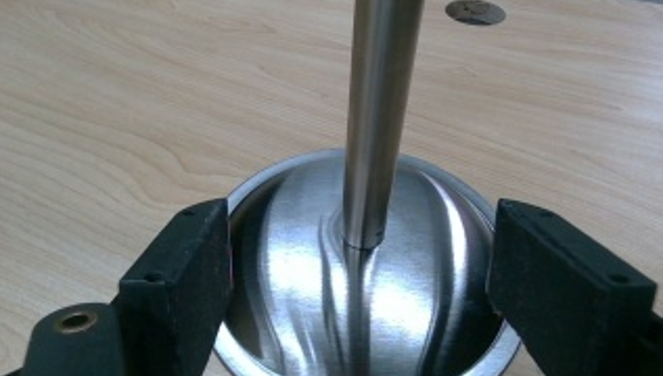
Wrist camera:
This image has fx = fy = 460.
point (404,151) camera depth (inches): 10.2
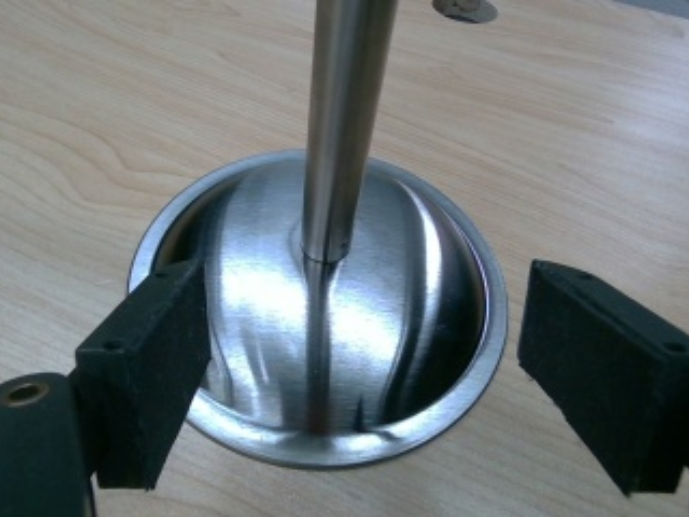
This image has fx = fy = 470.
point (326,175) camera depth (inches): 5.5
